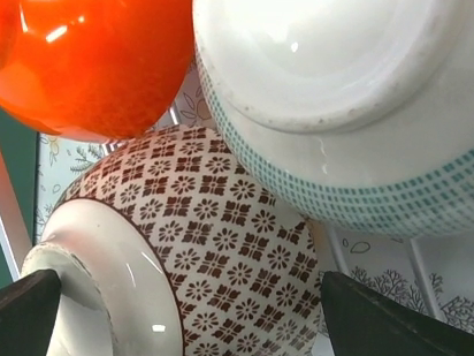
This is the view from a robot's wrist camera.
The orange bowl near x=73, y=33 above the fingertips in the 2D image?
yes
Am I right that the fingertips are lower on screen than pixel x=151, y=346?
no
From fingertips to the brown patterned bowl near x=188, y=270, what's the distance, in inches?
1.0 in
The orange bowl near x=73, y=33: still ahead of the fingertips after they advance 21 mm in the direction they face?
yes
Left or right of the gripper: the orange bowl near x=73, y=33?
left
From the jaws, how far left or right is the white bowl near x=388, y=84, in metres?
right by 0.032 m
